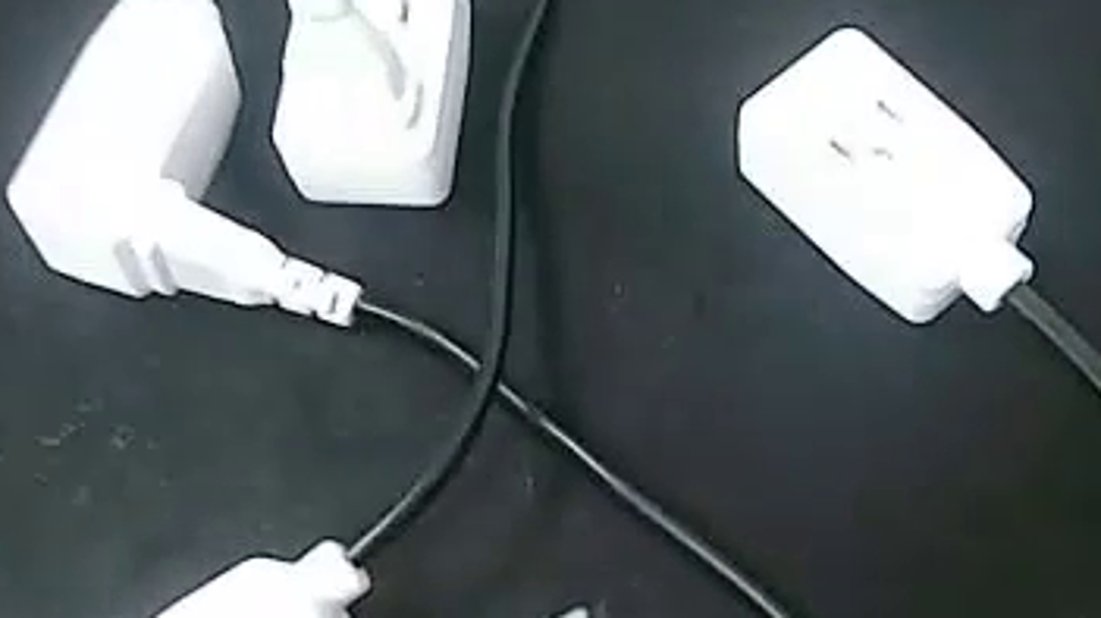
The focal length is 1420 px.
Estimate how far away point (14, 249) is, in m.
0.27
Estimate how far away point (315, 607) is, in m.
0.21
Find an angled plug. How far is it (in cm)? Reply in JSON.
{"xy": [136, 139], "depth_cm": 24.8}
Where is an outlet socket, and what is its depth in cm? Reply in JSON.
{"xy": [882, 167], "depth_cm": 24.8}
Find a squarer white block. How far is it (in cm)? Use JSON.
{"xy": [374, 61], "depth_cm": 25.5}
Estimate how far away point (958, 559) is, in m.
0.24
